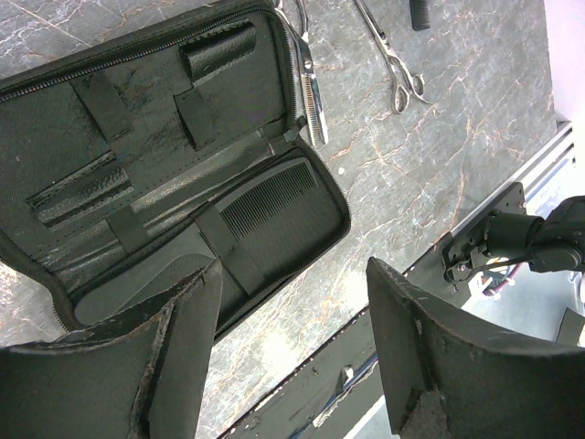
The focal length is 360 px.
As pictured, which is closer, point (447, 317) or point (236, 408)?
point (447, 317)

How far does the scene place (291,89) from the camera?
28.1 centimetres

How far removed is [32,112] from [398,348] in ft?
0.677

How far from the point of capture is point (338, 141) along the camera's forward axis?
1.136 ft

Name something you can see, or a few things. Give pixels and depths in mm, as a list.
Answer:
- stowed comb [275,202]: 303 mm

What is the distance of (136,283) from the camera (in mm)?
246

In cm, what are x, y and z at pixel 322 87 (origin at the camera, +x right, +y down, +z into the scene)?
(2.2, -12.3, 32.9)

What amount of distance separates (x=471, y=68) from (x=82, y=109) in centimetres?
44.4

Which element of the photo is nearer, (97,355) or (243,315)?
(97,355)

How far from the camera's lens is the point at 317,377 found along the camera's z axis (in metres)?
0.367

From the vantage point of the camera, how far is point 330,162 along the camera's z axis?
34.4cm

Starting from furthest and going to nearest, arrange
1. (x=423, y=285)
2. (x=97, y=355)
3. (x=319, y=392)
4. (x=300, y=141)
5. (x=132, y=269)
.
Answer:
(x=423, y=285), (x=319, y=392), (x=300, y=141), (x=132, y=269), (x=97, y=355)

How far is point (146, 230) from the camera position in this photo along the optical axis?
24.8cm

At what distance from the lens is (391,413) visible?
0.360 feet

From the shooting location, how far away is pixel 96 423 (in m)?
0.062

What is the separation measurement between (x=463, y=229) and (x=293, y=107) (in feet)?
1.027

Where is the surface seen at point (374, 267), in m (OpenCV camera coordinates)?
(0.028, 0.017, 0.134)

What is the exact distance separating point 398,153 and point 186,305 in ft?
1.124
